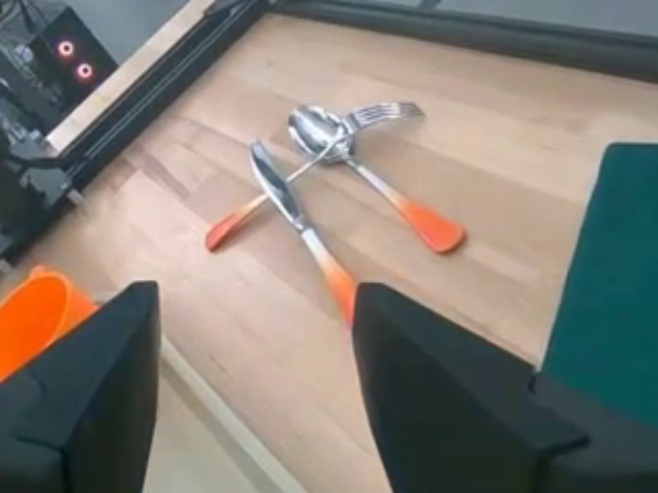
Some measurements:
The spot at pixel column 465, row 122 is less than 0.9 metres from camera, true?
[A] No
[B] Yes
B
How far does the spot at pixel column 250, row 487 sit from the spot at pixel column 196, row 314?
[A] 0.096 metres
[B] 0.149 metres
B
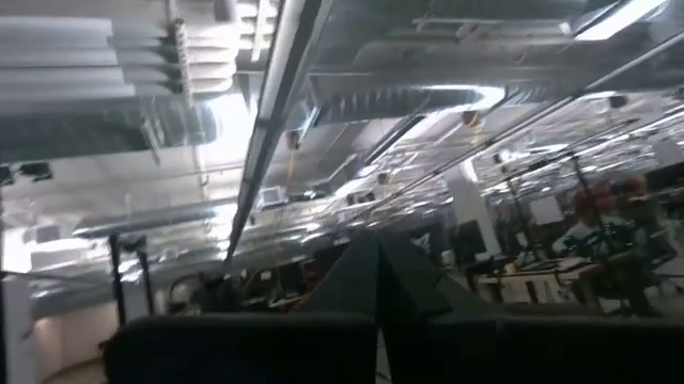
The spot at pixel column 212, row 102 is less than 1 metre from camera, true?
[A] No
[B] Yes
A
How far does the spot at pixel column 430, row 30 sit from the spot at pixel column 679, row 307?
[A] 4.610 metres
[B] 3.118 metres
B
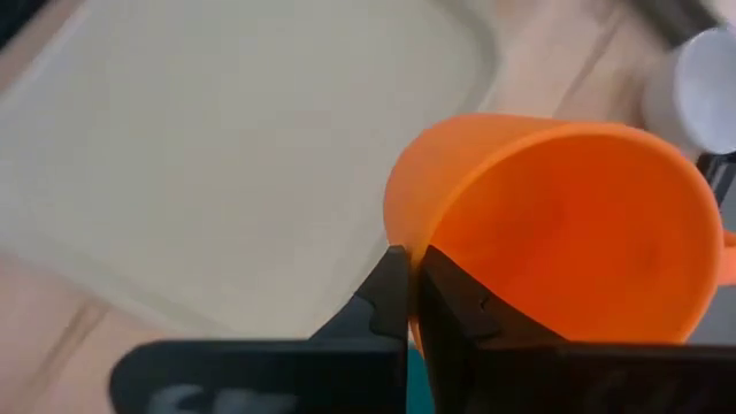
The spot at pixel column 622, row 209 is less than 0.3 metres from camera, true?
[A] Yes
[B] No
A
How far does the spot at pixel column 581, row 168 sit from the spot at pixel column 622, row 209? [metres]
0.020 metres
